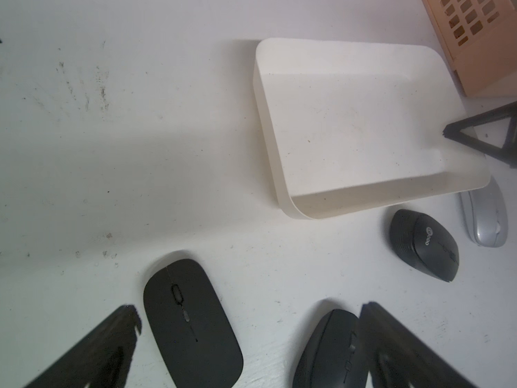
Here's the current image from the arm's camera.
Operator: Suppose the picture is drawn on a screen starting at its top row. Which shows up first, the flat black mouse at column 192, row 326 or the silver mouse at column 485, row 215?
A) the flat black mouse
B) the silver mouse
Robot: B)
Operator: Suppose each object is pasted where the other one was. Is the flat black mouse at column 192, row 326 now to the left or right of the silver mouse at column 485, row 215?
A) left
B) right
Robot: B)
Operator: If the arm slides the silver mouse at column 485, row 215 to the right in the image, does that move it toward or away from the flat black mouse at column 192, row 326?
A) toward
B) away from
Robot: B)
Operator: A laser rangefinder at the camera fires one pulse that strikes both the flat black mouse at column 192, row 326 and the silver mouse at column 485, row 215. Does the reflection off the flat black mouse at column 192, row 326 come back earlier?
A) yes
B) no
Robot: A)
